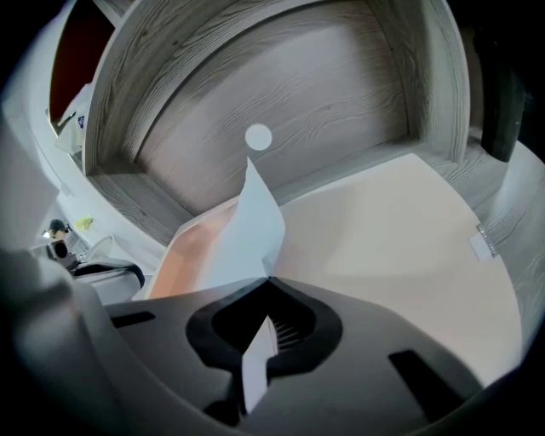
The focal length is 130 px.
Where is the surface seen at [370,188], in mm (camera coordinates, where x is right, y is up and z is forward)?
(139, 38, 152)

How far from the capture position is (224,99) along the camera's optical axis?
0.542ft

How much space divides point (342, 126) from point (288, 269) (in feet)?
0.84

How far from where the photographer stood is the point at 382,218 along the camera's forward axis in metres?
0.12

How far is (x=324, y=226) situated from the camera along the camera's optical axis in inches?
6.45

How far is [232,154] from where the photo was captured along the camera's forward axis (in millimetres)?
240

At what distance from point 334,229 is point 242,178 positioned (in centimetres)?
21.7

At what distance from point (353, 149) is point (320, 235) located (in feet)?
0.63

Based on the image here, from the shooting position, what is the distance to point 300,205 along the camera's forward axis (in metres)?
0.21

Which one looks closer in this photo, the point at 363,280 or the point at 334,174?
the point at 363,280

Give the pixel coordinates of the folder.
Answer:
[400,230]

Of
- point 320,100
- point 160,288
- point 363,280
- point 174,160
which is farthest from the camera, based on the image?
point 174,160

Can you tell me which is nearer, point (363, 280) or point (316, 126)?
point (363, 280)

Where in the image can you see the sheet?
[247,230]

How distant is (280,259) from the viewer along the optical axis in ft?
0.57

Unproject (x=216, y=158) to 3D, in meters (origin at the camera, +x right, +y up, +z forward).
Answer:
(-0.114, 0.120, 0.247)

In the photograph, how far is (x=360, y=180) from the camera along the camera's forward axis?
6.63 inches

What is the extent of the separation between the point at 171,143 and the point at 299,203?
29.7 cm

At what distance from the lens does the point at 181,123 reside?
18.9 cm
